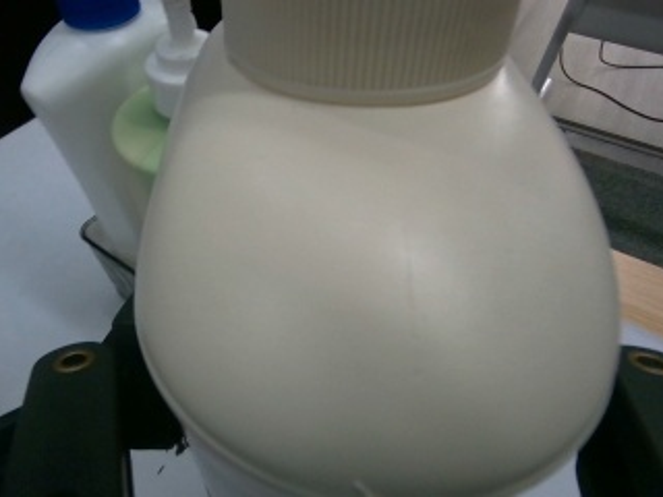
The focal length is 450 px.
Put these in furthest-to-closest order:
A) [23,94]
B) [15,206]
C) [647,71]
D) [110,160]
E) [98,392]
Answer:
[647,71]
[15,206]
[110,160]
[23,94]
[98,392]

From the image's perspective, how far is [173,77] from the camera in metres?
0.17

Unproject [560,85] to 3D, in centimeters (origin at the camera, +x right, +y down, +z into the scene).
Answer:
(80.2, -57.4, 166.0)

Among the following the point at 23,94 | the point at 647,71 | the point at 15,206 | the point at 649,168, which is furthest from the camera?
the point at 647,71

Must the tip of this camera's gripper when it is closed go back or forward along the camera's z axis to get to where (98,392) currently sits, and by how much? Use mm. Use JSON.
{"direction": "back", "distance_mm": 46}

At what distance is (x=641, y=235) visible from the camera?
1.26 meters

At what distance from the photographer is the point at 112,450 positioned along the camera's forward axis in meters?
0.06

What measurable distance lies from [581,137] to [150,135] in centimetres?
159.6

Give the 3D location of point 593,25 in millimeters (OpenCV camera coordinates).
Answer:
(665, -569, 1209)

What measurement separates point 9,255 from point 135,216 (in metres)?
0.20

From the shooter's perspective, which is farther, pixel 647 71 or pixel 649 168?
pixel 647 71

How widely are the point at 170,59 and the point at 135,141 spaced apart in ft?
0.12

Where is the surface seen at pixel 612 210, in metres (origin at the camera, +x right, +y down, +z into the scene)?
(0.768, -0.106, 1.310)

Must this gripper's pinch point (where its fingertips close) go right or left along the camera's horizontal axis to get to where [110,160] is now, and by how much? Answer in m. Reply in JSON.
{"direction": "left", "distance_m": 0.114}

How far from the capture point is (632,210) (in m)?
1.31

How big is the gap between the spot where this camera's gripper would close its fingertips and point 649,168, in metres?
1.62

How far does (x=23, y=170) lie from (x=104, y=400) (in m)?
0.47

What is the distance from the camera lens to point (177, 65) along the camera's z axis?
0.554 feet

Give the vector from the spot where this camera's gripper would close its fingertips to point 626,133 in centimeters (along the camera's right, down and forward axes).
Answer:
(93.3, -37.2, 140.0)

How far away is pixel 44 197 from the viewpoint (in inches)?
16.11

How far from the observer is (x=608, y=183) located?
137.1cm

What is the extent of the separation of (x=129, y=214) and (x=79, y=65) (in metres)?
0.09

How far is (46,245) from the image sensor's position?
376mm

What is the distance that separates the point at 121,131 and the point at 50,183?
11.84 inches

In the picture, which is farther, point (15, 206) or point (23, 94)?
point (15, 206)

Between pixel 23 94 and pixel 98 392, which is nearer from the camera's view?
pixel 98 392

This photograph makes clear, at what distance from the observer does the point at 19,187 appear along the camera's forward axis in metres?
0.42
